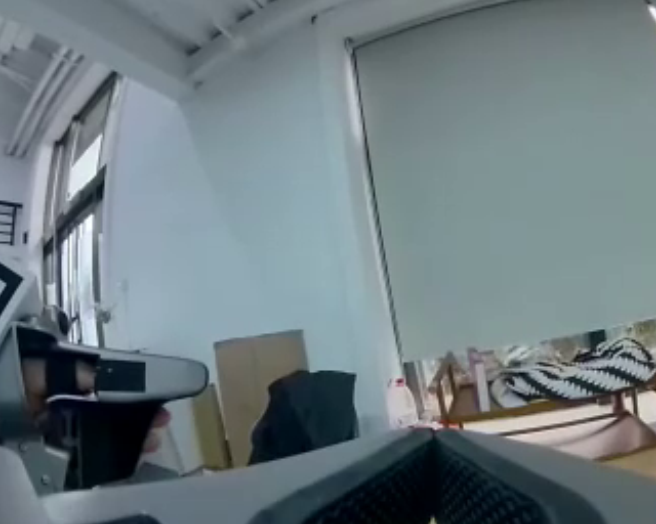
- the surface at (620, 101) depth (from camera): 0.907 metres.
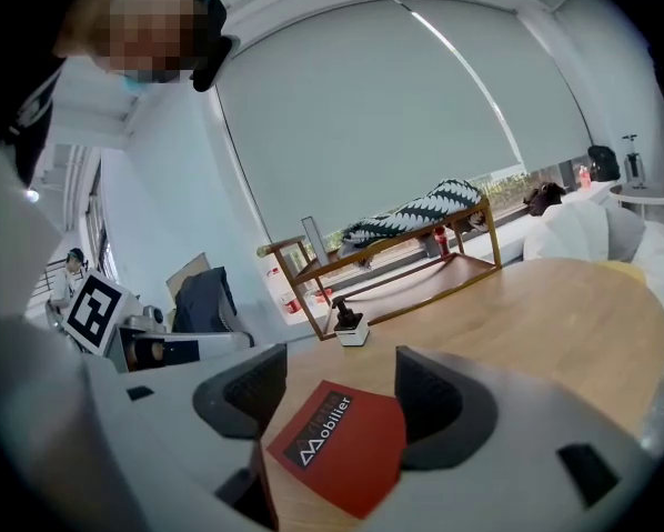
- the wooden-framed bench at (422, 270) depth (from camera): 0.720 metres.
